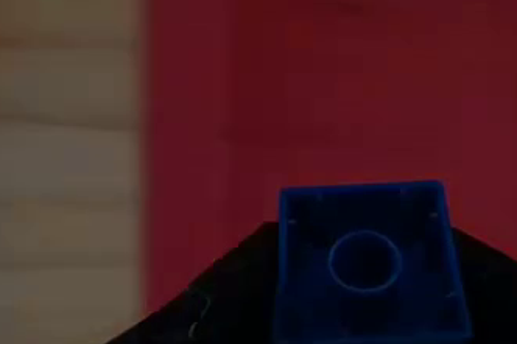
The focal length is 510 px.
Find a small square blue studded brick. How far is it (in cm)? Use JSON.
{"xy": [372, 327], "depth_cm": 8.3}
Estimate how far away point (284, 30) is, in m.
0.18
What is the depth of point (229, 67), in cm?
18.3
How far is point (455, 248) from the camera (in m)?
0.09
